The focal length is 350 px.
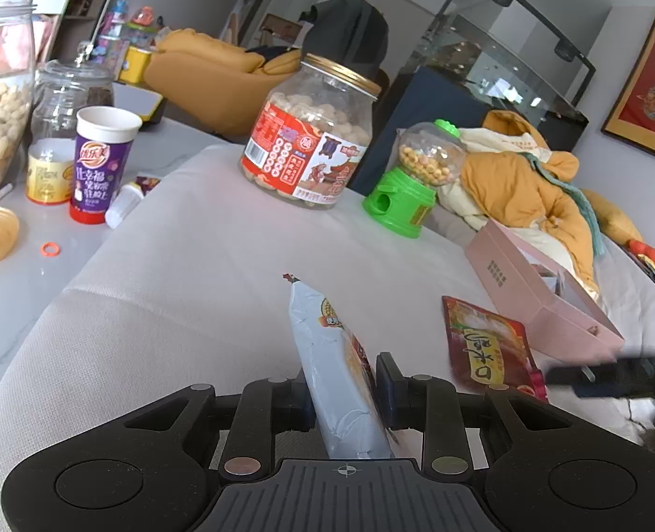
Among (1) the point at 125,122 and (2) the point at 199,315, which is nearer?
(2) the point at 199,315

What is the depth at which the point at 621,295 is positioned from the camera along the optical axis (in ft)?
2.928

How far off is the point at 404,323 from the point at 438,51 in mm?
1675

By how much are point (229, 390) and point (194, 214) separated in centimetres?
15.1

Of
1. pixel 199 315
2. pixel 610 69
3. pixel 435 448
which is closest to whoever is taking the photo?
pixel 435 448

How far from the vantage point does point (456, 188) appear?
1107mm

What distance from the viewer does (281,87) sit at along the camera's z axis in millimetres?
324

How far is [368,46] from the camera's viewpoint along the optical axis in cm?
124.7

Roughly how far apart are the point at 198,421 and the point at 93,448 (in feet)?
0.090

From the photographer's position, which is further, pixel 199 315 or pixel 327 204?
pixel 327 204

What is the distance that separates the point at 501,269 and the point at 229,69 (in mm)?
1333

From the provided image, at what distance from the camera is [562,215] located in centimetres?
103.4

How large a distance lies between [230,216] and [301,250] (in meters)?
0.063

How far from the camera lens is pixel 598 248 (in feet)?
3.273

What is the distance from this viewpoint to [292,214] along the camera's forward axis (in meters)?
0.326

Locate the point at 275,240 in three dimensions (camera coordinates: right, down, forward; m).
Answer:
(-0.041, -0.020, 0.274)

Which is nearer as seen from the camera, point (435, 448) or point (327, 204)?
point (435, 448)

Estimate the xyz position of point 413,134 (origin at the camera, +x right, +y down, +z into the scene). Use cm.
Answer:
(10.2, -16.0, 39.6)

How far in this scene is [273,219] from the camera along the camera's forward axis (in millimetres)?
303

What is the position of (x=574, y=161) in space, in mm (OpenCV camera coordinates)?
(1026, -452, 1169)

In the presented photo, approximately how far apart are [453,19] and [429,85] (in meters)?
0.384

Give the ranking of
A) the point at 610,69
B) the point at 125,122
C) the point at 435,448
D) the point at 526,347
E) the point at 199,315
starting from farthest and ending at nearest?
the point at 610,69 > the point at 125,122 > the point at 526,347 > the point at 199,315 > the point at 435,448

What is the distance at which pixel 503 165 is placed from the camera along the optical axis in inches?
41.67
